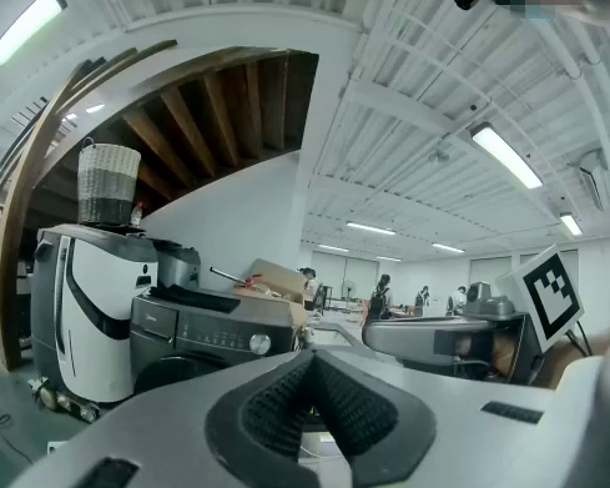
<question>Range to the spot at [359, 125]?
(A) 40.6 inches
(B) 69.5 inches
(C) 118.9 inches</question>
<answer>B</answer>
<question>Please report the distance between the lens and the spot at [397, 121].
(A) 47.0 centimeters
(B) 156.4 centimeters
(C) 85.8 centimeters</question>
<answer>B</answer>
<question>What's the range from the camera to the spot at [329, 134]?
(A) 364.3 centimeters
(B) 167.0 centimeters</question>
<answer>B</answer>
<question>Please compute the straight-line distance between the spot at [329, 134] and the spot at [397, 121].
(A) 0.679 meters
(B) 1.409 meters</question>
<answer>A</answer>
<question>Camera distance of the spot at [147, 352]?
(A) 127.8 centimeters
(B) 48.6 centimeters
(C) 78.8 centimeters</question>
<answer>B</answer>
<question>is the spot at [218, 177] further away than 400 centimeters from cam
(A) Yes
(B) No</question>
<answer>B</answer>
